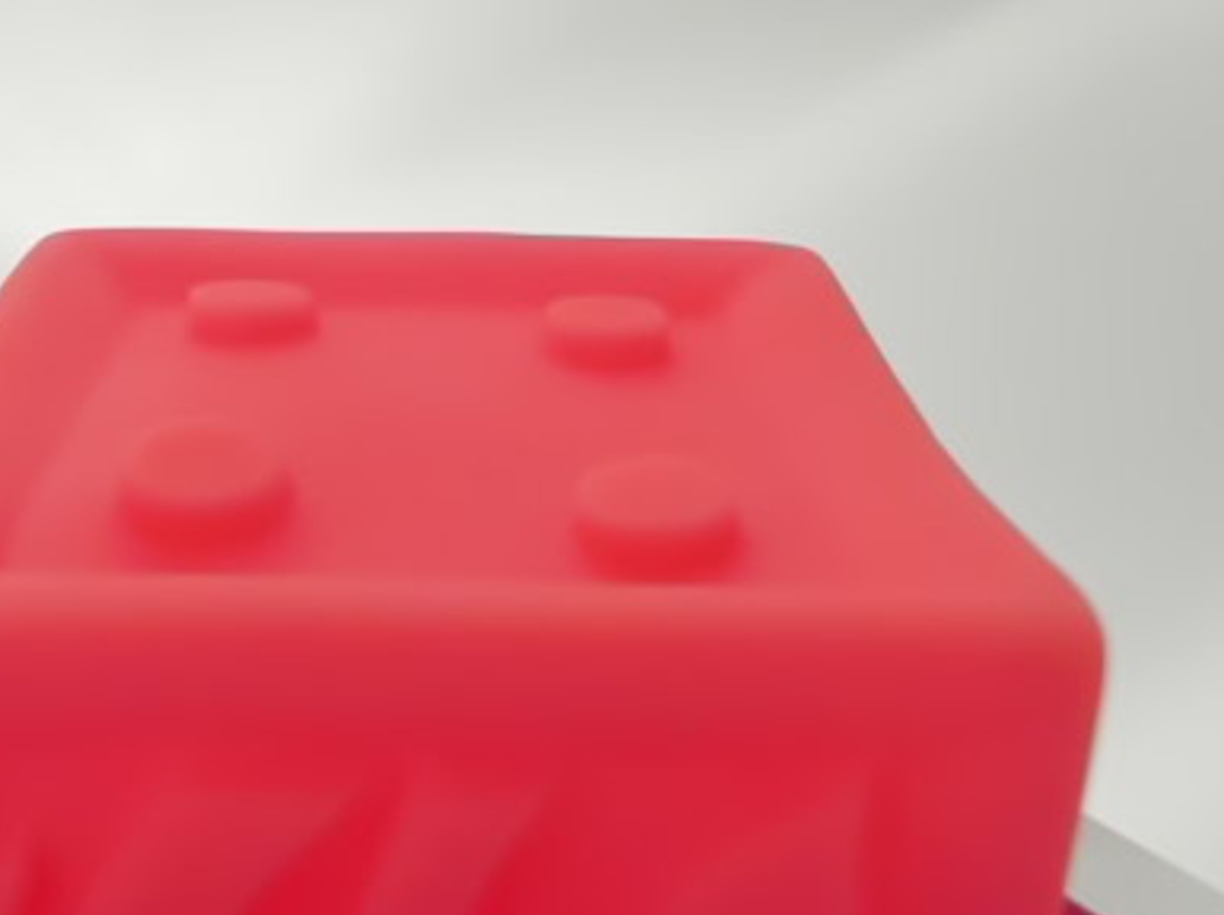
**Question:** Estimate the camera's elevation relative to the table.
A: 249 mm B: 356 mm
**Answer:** A

